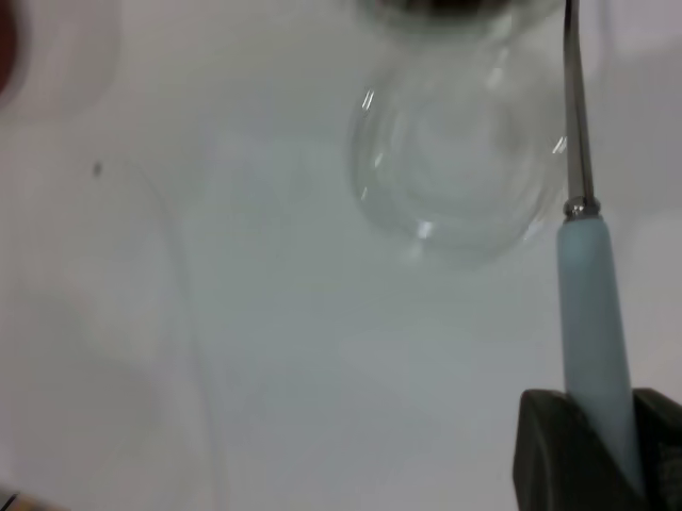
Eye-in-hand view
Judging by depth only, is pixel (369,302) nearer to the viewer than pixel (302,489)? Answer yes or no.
Yes.
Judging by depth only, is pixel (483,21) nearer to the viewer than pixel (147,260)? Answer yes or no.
Yes.
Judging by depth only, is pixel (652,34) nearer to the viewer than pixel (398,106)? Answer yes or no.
Yes.
